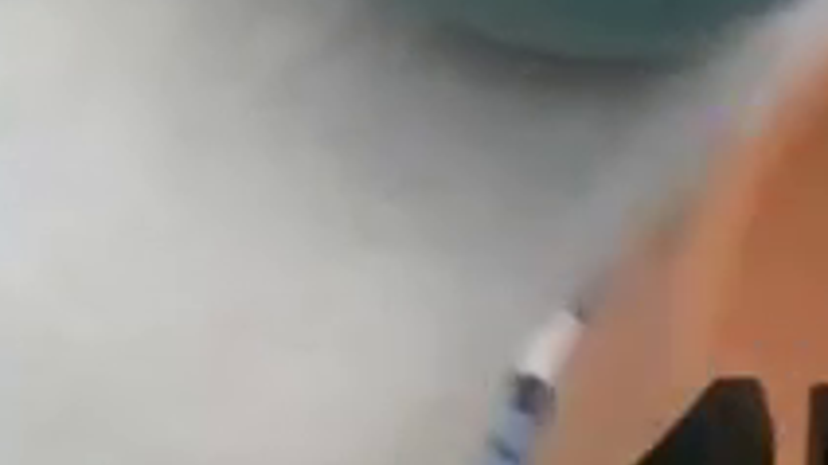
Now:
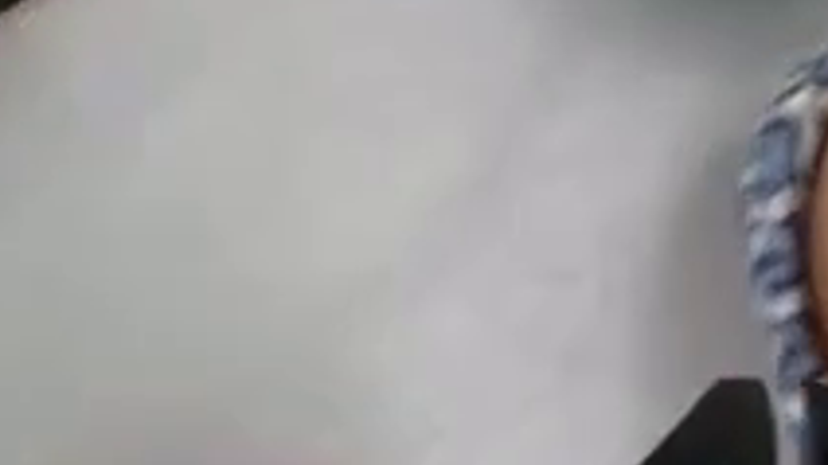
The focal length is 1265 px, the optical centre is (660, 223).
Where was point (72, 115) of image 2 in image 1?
out of view
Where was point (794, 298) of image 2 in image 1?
out of view
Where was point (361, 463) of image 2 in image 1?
out of view
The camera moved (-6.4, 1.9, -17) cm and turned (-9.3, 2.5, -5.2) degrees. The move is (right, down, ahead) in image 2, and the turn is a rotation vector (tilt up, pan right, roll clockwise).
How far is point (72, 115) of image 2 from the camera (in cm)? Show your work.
Match in image 1: out of view, so can't triangulate
Estimated depth ≈ 36.4 cm
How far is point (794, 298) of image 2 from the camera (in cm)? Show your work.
Match in image 1: out of view, so can't triangulate
Estimated depth ≈ 33.8 cm
